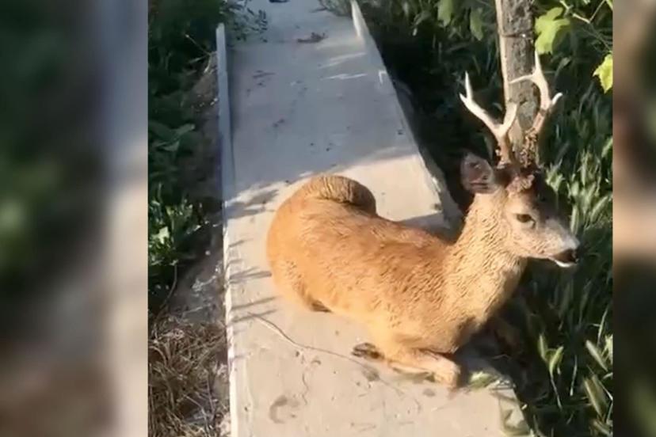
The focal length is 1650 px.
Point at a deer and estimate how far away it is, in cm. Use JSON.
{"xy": [421, 262], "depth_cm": 360.8}
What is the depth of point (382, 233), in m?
3.707
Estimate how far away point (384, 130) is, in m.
4.406
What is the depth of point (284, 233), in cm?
383.4
